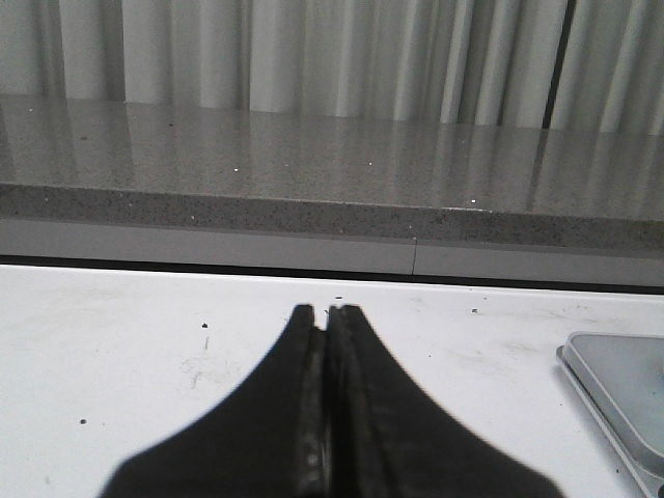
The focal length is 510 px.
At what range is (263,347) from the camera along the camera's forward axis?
463 mm

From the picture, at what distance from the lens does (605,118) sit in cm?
115.8

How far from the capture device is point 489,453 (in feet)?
0.208

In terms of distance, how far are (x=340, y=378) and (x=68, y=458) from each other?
0.316 m

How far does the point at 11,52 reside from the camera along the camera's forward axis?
42.74 inches

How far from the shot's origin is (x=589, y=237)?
57.9cm

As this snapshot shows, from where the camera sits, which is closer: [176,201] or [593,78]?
[176,201]

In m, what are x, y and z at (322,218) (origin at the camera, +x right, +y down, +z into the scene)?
(-0.012, -0.009, 0.572)

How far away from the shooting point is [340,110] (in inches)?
45.02

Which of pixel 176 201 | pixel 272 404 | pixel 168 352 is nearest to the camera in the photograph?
pixel 272 404

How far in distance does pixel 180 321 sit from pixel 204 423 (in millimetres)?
450

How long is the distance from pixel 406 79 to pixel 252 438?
1125 mm

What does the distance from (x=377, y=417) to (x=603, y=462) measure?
0.365 meters

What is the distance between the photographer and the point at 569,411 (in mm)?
405

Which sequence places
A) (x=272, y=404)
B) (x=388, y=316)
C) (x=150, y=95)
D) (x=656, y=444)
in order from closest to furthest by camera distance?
(x=272, y=404)
(x=656, y=444)
(x=388, y=316)
(x=150, y=95)

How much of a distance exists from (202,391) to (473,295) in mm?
322

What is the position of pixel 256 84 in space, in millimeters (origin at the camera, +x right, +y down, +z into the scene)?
(-170, -316, 1139)

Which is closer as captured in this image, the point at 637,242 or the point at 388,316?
the point at 388,316

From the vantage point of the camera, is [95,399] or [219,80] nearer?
[95,399]

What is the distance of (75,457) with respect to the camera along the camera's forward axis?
33.4cm

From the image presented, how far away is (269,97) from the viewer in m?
1.125

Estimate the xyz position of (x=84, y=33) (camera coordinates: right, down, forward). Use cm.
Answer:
(-52.3, -40.5, 108.1)

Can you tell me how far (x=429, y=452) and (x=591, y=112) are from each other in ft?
4.224
